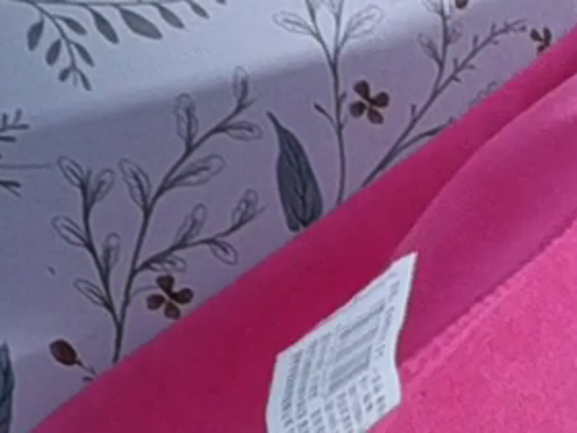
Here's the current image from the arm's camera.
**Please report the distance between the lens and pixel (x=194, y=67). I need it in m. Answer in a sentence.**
Pixel (x=194, y=67) sits 0.20 meters from the camera.

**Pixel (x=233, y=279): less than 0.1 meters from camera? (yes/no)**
No

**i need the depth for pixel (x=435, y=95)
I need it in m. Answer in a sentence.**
The range from the camera to pixel (x=435, y=95) is 0.23 meters.

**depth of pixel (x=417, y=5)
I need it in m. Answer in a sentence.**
The photo places pixel (x=417, y=5) at a depth of 0.23 meters.

